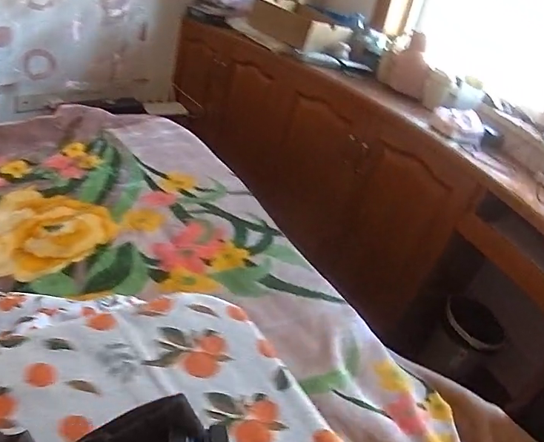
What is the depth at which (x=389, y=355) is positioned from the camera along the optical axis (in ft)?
2.52

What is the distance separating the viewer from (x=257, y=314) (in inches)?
29.70

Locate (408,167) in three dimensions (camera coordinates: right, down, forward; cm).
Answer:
(38.4, -16.3, 125.0)

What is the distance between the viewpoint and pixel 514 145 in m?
1.31

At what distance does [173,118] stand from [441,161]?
120.9 cm

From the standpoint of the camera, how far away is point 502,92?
4.690ft

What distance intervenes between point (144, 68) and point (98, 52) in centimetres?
23.6

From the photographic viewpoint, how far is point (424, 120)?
1288 mm

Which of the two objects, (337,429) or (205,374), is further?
(337,429)

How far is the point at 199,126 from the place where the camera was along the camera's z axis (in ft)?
6.45

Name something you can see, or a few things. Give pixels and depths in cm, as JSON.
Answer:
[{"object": "windowside counter", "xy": [511, 175], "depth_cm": 114.1}]

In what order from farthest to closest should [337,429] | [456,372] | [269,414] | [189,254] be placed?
[456,372] → [189,254] → [337,429] → [269,414]

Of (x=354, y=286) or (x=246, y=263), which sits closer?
(x=246, y=263)

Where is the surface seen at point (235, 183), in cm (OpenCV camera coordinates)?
(-8.8, -9.3, 112.4)

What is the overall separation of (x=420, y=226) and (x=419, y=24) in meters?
0.90

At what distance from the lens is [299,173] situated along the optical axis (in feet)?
5.15

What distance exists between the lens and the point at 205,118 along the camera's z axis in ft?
6.29

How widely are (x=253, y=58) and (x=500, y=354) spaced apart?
1338 millimetres
